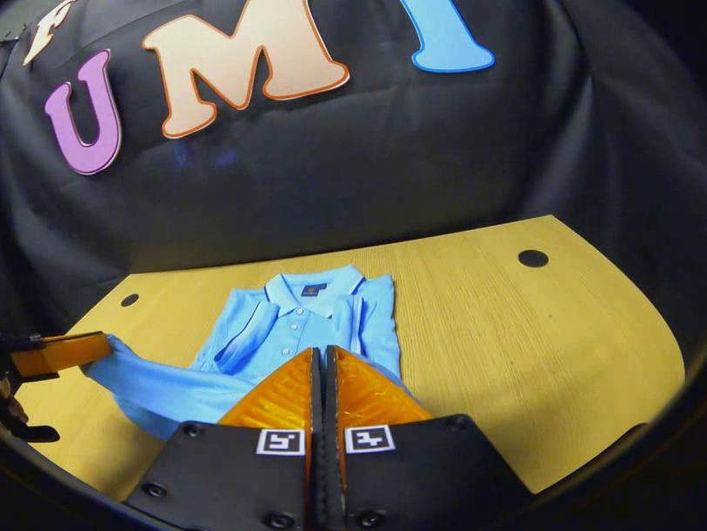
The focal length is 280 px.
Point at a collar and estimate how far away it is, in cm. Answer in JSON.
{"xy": [342, 277], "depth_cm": 46.3}
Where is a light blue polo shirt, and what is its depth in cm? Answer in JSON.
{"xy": [318, 310], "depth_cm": 39.9}
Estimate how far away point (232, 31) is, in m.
0.355
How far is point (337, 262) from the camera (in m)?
0.521
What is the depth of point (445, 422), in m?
0.061
